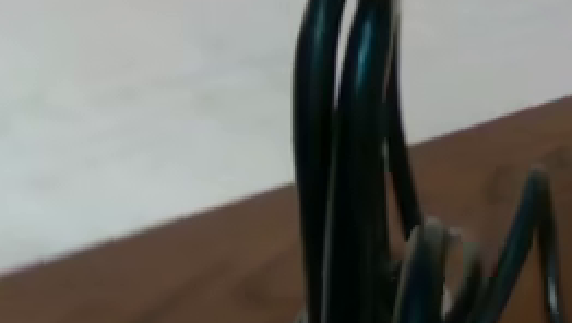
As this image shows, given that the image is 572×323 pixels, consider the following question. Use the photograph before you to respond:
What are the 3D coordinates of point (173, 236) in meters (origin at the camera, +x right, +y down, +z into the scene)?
(-0.096, 0.065, 0.620)

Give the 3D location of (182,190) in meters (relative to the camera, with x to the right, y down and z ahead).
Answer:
(-0.088, 0.026, 0.618)

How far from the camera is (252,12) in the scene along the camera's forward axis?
0.540 m

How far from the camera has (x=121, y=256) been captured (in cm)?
60.4

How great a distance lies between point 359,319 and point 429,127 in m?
0.633

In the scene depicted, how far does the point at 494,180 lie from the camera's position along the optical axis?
0.660 meters

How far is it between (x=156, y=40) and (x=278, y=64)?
105 millimetres

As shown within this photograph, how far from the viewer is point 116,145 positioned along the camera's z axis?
0.564 meters

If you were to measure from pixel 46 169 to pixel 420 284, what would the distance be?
0.506 meters

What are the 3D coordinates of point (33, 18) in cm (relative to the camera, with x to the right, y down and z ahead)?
(-16.5, -9.4, 47.8)

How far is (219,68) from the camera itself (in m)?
0.559

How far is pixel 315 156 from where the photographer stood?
8.3 centimetres

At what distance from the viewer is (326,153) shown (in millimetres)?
82

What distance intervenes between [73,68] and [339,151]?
46.0 cm

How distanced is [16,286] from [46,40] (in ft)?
0.700

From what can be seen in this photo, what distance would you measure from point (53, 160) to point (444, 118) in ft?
1.206

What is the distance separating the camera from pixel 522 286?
56.3 cm

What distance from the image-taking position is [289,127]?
624 mm
